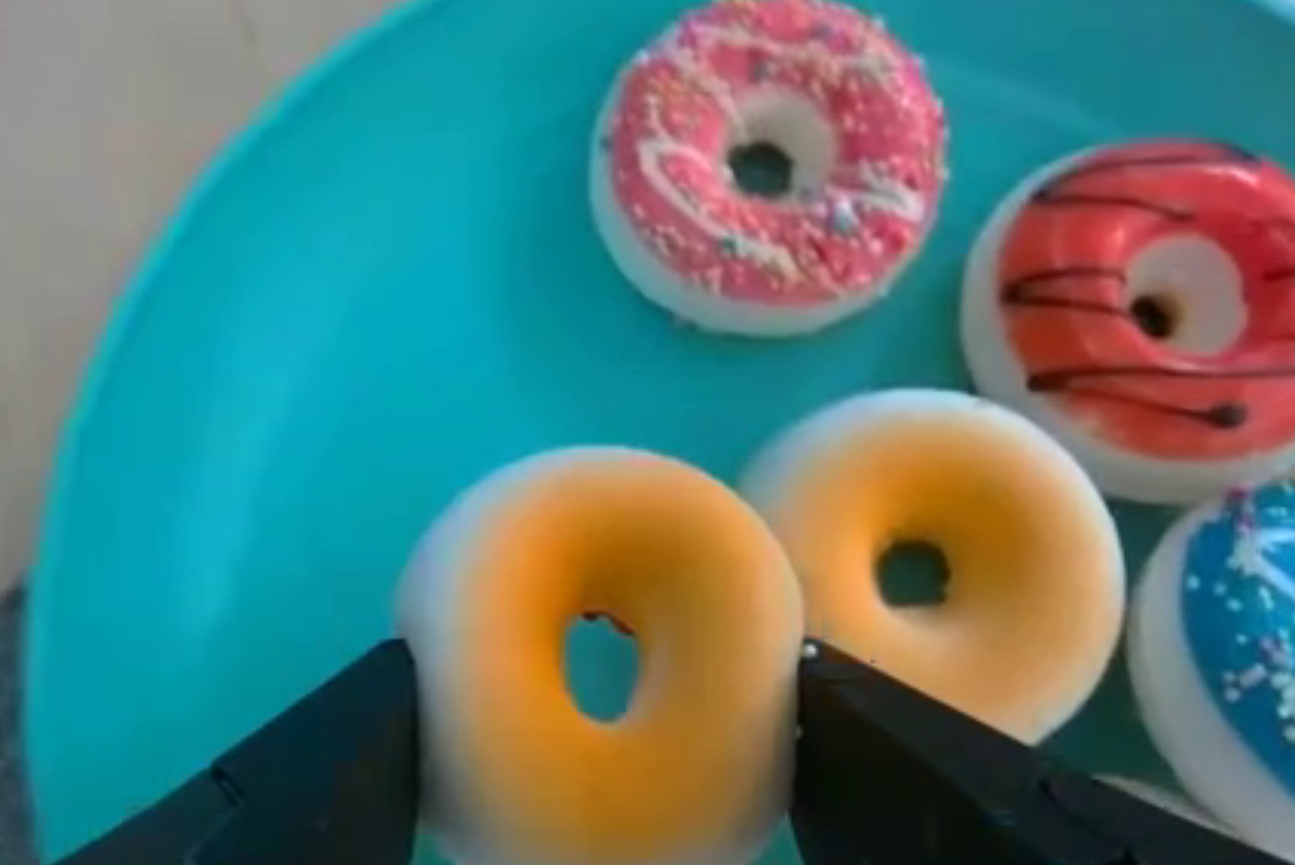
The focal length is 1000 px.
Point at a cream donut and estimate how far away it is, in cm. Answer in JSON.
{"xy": [911, 466], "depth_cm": 12.4}
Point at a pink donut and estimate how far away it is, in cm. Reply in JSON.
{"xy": [768, 175], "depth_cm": 14.3}
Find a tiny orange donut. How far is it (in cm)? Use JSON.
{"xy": [600, 817], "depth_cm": 9.6}
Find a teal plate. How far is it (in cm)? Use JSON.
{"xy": [383, 331], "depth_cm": 15.0}
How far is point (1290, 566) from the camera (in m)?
0.115
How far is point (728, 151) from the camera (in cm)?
14.0
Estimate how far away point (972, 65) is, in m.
0.145
